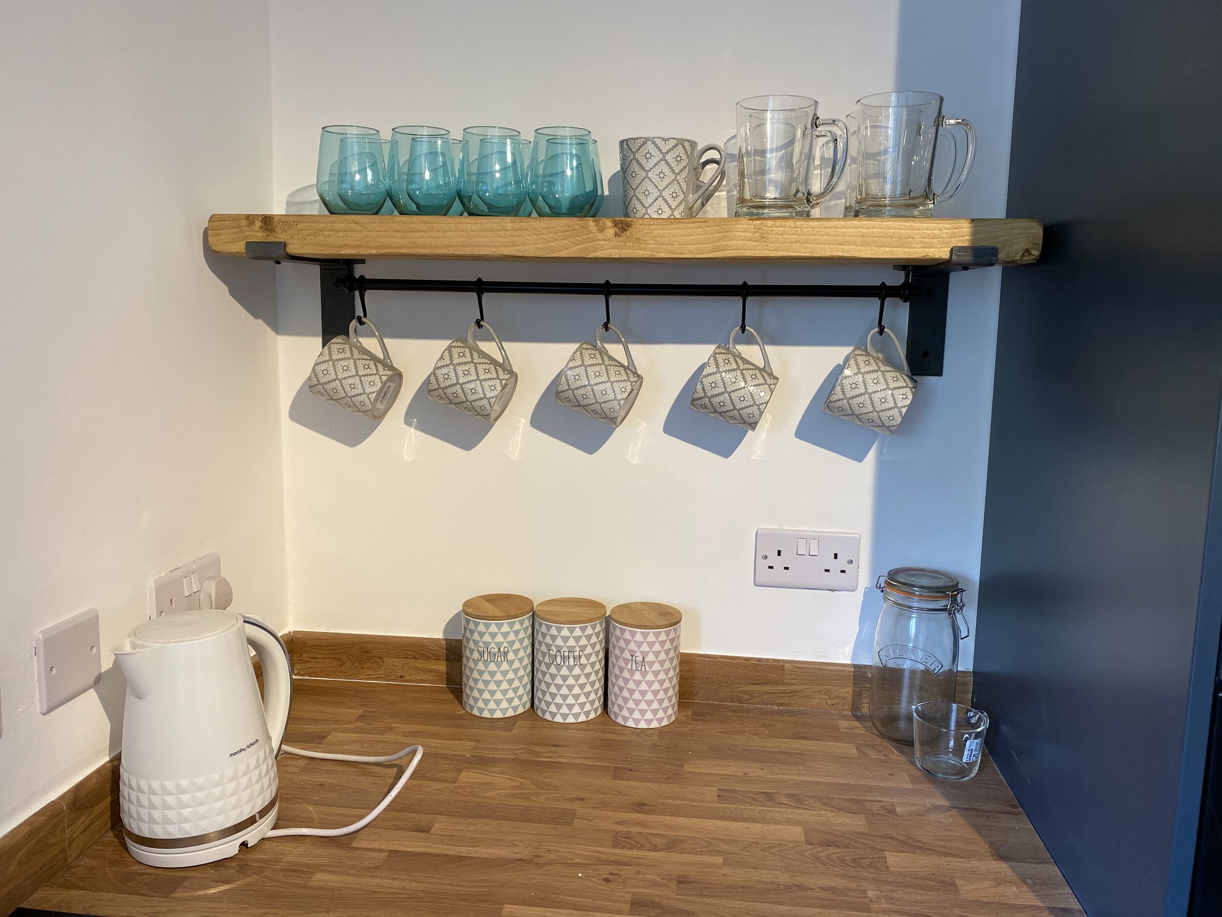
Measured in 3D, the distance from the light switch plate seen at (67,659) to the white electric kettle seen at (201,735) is 0.5 feet.
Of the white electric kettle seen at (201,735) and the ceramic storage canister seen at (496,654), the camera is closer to the white electric kettle.
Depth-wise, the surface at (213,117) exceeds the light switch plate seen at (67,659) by 0.7 feet.
